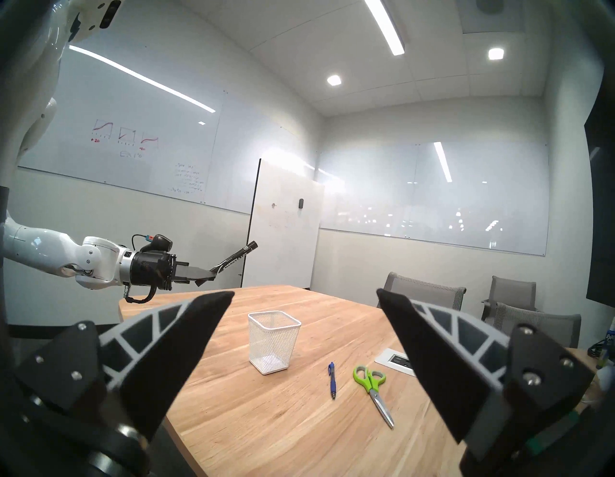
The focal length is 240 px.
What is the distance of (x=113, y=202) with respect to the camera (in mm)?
1647

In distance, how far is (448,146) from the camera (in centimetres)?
260.0

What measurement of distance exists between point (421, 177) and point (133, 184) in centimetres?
300.9

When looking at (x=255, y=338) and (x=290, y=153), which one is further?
(x=290, y=153)

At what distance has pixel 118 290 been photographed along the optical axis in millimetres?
1701

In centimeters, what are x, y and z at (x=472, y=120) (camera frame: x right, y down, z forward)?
(197.9, -132.4, 244.5)

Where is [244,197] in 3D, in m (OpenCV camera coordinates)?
(-0.692, -0.399, 2.662)

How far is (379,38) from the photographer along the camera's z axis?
1.975m

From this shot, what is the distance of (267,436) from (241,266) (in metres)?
2.483

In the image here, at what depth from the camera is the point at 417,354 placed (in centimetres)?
8.0

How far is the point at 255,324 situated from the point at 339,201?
10.032 ft

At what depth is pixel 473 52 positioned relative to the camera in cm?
178.0

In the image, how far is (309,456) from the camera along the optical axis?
10.85 inches

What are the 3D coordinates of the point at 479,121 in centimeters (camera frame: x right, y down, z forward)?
(204.4, -129.2, 239.4)

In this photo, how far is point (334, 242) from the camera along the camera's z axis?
11.041 ft

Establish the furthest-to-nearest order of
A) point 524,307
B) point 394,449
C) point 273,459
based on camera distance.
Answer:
point 524,307
point 394,449
point 273,459

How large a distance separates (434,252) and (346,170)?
1656 mm

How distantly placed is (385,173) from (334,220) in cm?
96.2

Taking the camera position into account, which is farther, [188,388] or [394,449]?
[188,388]

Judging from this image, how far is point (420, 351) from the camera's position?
0.255 feet

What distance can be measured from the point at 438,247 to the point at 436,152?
44.76 inches

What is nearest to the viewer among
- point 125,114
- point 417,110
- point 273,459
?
point 273,459

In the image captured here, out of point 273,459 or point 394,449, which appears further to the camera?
point 394,449
